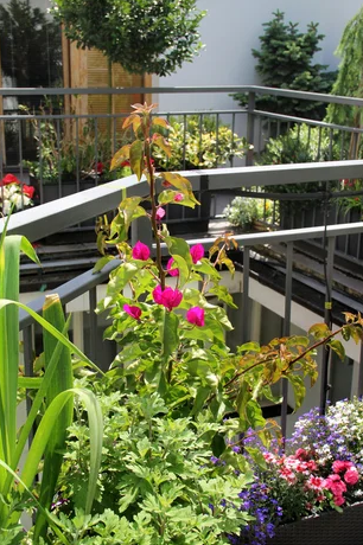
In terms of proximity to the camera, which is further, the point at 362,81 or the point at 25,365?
the point at 362,81

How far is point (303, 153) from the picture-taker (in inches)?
225

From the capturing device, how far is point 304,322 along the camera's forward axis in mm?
5001

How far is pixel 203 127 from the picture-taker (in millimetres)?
6539

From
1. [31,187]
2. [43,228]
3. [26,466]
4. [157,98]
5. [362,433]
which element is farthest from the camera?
[157,98]

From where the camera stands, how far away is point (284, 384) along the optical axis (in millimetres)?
2064

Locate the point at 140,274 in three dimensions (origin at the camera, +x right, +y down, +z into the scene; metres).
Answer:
(-0.09, 0.00, 1.58)

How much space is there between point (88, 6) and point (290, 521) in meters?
5.03

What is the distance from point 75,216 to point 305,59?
736 cm

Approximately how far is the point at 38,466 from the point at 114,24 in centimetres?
504

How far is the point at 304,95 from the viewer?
563cm

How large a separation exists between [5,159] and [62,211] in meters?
6.49

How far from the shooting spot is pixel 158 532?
121 cm

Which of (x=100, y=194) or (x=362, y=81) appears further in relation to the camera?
(x=362, y=81)

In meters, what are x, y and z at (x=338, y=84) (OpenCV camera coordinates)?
(1.47, -1.76, 6.99)

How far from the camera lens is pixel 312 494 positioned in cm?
187

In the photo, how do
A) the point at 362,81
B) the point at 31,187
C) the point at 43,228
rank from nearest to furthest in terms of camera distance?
1. the point at 43,228
2. the point at 31,187
3. the point at 362,81

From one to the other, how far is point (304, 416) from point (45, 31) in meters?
6.50

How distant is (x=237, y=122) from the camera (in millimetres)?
8510

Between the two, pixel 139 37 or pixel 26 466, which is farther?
pixel 139 37

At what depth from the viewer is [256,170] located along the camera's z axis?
185 centimetres

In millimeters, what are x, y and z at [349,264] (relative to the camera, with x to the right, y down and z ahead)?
(1113, -51, 4943)

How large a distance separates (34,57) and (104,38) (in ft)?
6.39
